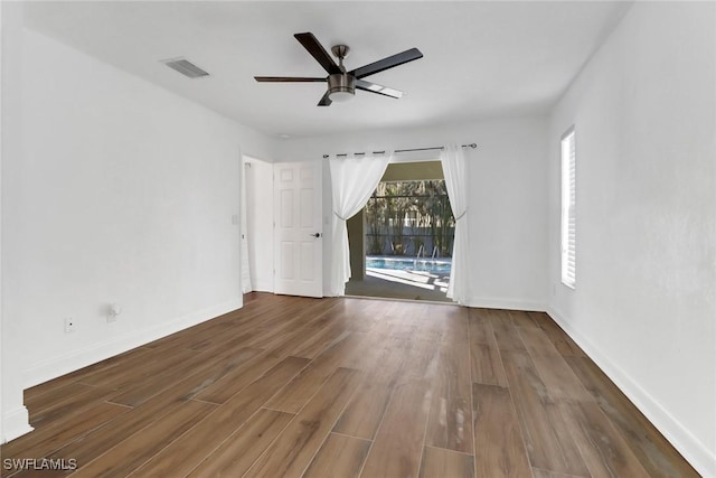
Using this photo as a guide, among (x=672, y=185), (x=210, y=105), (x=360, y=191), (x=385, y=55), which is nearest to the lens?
(x=672, y=185)

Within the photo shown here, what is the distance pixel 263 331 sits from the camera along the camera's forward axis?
3.62 meters

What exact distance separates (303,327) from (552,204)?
335 centimetres

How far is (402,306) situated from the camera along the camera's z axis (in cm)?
469

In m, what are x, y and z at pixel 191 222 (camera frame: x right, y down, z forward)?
(-1.89, -0.19, 3.87)

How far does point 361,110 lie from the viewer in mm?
4137

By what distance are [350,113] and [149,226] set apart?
2.60 metres

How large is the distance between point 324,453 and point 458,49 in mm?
2924

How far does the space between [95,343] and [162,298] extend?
740 millimetres

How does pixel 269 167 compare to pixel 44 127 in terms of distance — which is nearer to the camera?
pixel 44 127

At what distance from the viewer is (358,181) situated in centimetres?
516

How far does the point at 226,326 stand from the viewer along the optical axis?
151 inches

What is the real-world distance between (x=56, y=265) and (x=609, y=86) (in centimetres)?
433

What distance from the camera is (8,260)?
1.83 meters

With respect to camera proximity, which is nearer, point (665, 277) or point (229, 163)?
point (665, 277)

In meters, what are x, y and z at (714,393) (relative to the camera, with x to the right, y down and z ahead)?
(1.52, 0.66, 1.46)

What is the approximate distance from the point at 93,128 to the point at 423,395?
10.8 feet

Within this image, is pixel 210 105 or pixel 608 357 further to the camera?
pixel 210 105

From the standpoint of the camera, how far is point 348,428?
188 cm

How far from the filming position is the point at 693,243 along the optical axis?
162 cm

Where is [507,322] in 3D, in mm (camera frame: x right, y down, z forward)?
(1723, 968, 3930)

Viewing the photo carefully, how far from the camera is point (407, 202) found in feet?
28.7

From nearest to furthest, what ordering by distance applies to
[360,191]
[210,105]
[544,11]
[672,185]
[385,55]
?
[672,185], [544,11], [385,55], [210,105], [360,191]
